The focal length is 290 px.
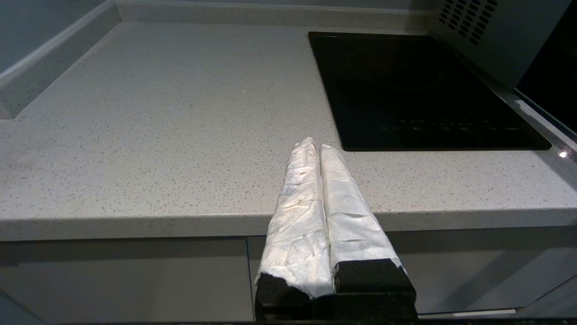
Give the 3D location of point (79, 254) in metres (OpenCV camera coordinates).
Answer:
(-0.258, 0.109, 0.353)

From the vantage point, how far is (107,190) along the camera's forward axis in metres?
0.336

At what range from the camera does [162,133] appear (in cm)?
41.6

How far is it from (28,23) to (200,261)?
1.609ft

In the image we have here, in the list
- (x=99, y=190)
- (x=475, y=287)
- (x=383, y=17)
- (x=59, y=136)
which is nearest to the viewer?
(x=99, y=190)

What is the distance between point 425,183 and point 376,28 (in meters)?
0.561

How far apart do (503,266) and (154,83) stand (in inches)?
25.58

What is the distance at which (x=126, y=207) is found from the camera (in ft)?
1.051

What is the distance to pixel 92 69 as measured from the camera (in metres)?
0.545

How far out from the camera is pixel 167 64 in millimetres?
574

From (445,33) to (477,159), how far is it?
41.8 cm

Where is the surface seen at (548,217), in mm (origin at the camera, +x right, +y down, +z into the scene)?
(321, 63, 355)

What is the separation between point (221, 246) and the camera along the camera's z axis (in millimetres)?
357

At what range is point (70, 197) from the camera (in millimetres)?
327

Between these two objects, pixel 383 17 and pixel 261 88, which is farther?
pixel 383 17

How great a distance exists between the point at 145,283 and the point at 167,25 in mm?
621

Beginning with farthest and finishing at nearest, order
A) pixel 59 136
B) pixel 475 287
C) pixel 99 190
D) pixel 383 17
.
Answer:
pixel 383 17 → pixel 475 287 → pixel 59 136 → pixel 99 190

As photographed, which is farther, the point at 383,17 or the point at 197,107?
the point at 383,17

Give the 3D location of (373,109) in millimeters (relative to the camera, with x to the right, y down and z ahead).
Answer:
(138, -93, 476)

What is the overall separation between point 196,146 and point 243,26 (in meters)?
0.479

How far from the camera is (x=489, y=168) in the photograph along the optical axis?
391 mm

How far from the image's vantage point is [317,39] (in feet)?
2.266

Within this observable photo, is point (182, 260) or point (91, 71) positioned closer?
point (182, 260)
